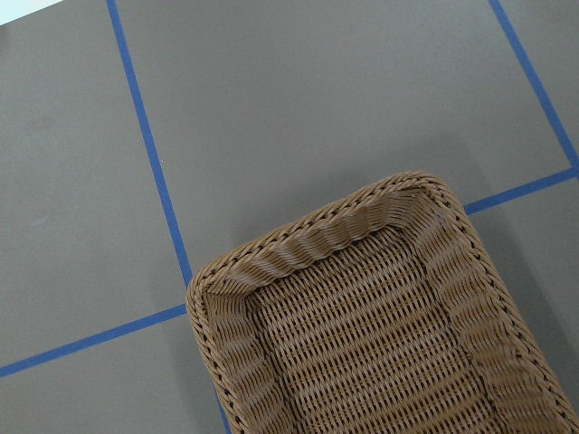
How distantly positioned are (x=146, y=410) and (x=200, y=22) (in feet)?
1.383

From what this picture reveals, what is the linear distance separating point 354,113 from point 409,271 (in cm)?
17.3

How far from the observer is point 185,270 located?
43.0cm

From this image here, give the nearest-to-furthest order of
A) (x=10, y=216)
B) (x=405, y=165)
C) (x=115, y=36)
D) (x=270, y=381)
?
(x=270, y=381) → (x=405, y=165) → (x=10, y=216) → (x=115, y=36)

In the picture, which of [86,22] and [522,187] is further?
[86,22]

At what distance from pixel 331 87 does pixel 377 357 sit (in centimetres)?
27.9

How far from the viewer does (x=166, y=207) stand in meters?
0.445

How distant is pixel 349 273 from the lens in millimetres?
402

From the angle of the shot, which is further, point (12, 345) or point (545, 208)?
point (12, 345)

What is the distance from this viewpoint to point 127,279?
435 millimetres

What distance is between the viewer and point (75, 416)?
418mm

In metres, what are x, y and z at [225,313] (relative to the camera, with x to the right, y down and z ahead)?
(-0.058, 0.087, 0.384)

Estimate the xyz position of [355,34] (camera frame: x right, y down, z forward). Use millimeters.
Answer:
(71, -201, 458)

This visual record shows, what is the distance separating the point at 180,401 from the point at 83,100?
1.135ft

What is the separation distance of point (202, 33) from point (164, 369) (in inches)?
14.41

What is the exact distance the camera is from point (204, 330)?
0.353 m

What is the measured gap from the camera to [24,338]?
432 mm

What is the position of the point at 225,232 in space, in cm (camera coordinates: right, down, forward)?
(-6.6, 1.5, 43.3)

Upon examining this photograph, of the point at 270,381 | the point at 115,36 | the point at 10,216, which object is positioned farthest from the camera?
the point at 115,36

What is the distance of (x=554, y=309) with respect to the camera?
15.17 inches

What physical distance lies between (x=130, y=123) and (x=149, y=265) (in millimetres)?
161

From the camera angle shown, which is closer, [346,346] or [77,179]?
[346,346]

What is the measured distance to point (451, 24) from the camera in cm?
44.8
